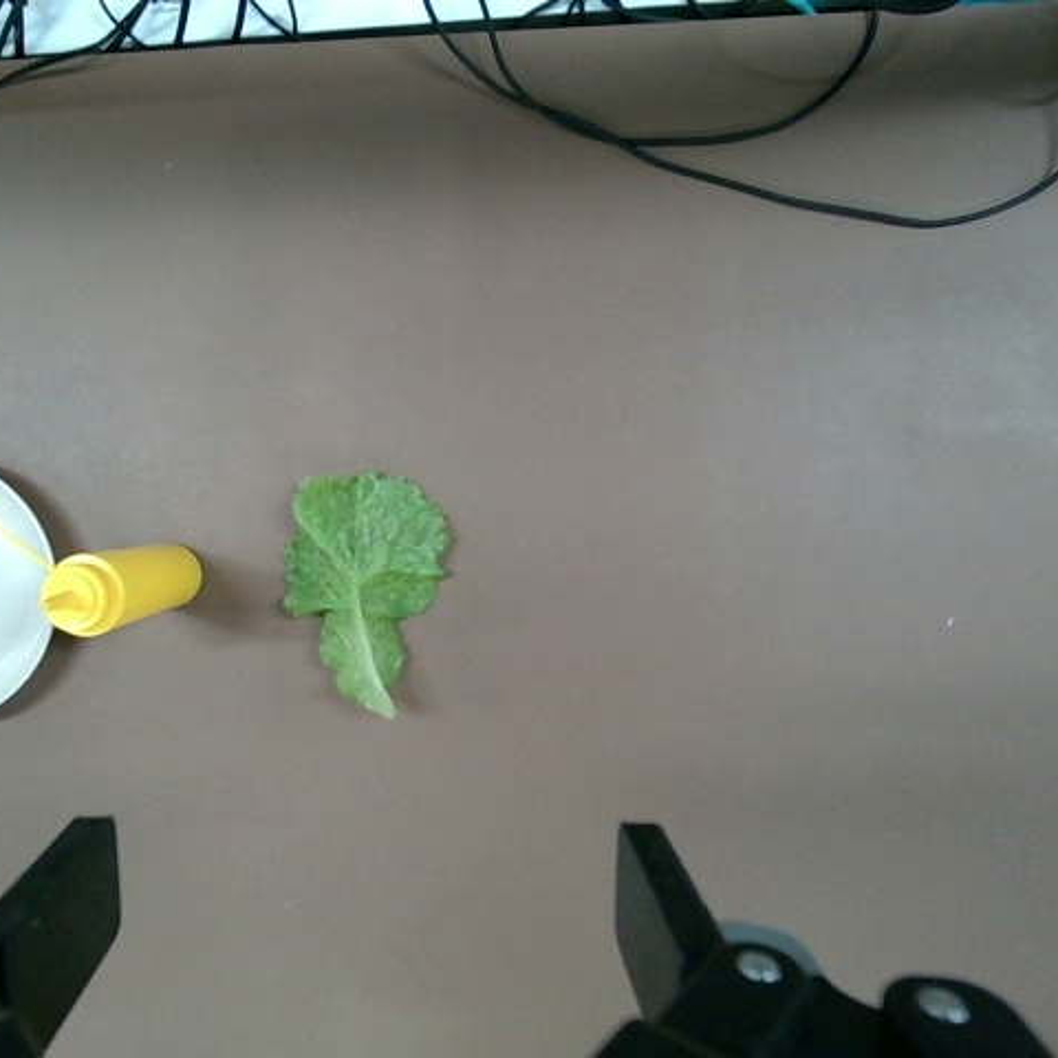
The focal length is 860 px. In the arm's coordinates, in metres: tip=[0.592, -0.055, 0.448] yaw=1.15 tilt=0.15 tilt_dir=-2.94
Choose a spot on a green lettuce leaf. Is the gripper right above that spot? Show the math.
Green lettuce leaf: pixel (369, 545)
Where the gripper would land: (466, 619)
Gap right in the picture ≈ -0.066 m
Gap up in the picture ≈ 0.055 m
Picture right, in the arm's axes = (cos(yaw), sin(yaw)) = (cos(1.15), sin(1.15)) = (0.408, 0.913)
Picture up, in the arm's axes = (-sin(yaw), cos(yaw)) = (-0.913, 0.408)
Move = gap right × picture right + gap up × picture up = -0.066 × (0.408, 0.913) + 0.055 × (-0.913, 0.408) = (-0.077, -0.038) m
New position = tip + move = (0.592, -0.055) + (-0.077, -0.038) = (0.515, -0.093) m
Length of the move = √((-0.077)² + (-0.038)²) = 0.086 m
Lined up (within 0.02 m)? 0.086 ≥ 0.02, so no
